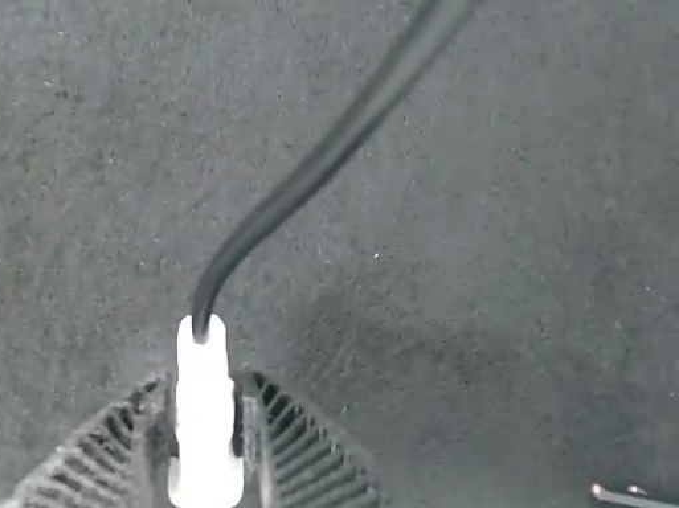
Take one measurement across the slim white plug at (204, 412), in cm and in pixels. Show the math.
Actual size ≈ 1.2 cm
Edges: (175, 412), (234, 412)
Size in the image = 234 - 175 = 59 px
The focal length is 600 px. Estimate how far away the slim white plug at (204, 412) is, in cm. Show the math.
Distance from the camera = focal length · actual size / size in the image = 600 · 1.2 / 59 = 12.2 cm
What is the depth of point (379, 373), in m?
0.168
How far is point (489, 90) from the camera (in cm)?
17.1
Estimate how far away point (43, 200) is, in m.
0.166
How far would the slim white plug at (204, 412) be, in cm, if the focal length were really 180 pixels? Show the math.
Distance from the camera = focal length · actual size / size in the image = 180 · 1.2 / 59 = 3.7 cm
